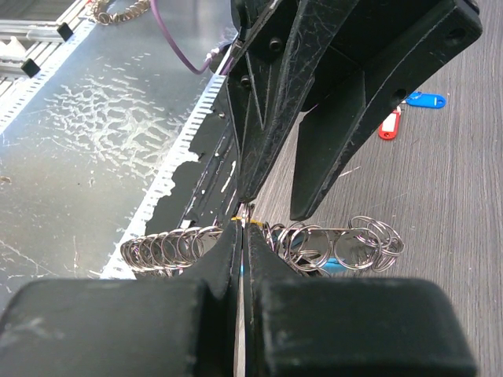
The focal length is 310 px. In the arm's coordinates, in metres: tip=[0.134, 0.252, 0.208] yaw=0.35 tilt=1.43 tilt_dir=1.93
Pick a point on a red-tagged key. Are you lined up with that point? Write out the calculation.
Red-tagged key: at (388, 129)
Spot straight below the gripper: (269, 309)
Error right in the image: about 0.165 m
Error up in the image: about 0.212 m
Image right, in the arm's axes = (cos(yaw), sin(yaw)) = (cos(0.35), sin(0.35)) = (0.939, 0.343)
Image up, in the arm's axes = (-sin(yaw), cos(yaw)) = (-0.343, 0.939)
Move = error right * image right + error up * image up = 0.165 * (0.939, 0.343) + 0.212 * (-0.343, 0.939) = (0.082, 0.256) m
New position = tip + move = (0.134, 0.252) + (0.082, 0.256) = (0.216, 0.508) m
Distance to move = sqrt(0.082^2 + 0.256^2) = 0.269 m
Lined up (within 0.02 m)? 0.269 >= 0.02, so no
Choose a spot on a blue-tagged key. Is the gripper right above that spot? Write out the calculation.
Blue-tagged key: at (421, 100)
Spot straight below the gripper: (269, 309)
Error right in the image: about 0.218 m
Error up in the image: about 0.258 m
Image right, in the arm's axes = (cos(yaw), sin(yaw)) = (cos(0.35), sin(0.35)) = (0.939, 0.343)
Image up, in the arm's axes = (-sin(yaw), cos(yaw)) = (-0.343, 0.939)
Move = error right * image right + error up * image up = 0.218 * (0.939, 0.343) + 0.258 * (-0.343, 0.939) = (0.116, 0.317) m
New position = tip + move = (0.134, 0.252) + (0.116, 0.317) = (0.250, 0.569) m
Distance to move = sqrt(0.116^2 + 0.317^2) = 0.338 m
Lined up (within 0.02 m)? 0.338 >= 0.02, so no
